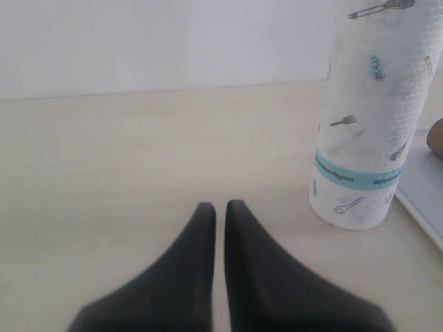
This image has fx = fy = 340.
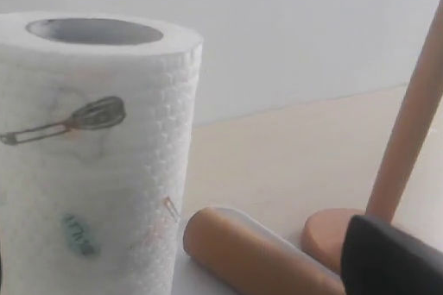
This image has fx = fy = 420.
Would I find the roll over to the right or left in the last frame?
Left.
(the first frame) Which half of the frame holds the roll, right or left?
Right.
